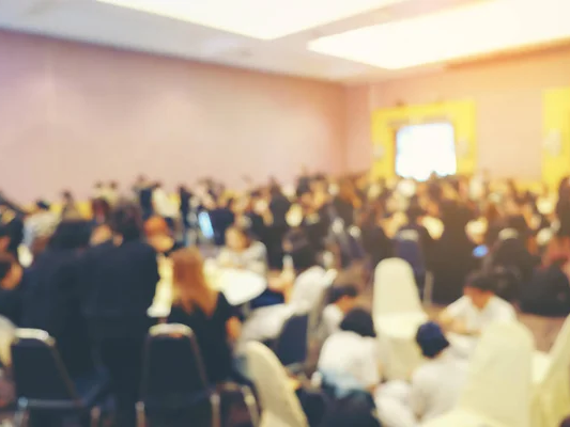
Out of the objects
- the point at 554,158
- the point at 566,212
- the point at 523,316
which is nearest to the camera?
the point at 523,316

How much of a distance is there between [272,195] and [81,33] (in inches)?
182

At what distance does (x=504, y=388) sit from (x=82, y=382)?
2.15 m

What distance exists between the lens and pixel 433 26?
8927 mm

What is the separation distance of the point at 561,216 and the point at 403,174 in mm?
6773

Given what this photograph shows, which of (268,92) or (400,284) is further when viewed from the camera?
(268,92)

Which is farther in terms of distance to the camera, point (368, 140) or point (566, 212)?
point (368, 140)

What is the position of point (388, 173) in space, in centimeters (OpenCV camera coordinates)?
(285, -110, 1428)

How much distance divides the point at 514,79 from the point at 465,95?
3.92 ft

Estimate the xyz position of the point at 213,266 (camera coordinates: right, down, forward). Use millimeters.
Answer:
(-590, 436, 4293)

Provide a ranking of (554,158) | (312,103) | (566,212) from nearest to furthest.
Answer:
(566,212)
(554,158)
(312,103)

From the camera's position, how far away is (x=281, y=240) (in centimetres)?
628

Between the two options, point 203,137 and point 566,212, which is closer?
point 566,212

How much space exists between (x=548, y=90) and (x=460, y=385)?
35.1 feet

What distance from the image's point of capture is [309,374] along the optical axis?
12.8 ft

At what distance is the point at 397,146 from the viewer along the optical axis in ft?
46.5

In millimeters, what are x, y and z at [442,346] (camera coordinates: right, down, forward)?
(742, 629, 2454)

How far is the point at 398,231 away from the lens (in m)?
5.74

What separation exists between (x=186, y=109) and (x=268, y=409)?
32.3ft

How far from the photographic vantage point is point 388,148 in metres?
14.3

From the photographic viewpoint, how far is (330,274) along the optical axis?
3.74 metres

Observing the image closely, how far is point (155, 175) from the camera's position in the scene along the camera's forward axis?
36.3 ft

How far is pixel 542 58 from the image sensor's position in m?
11.3
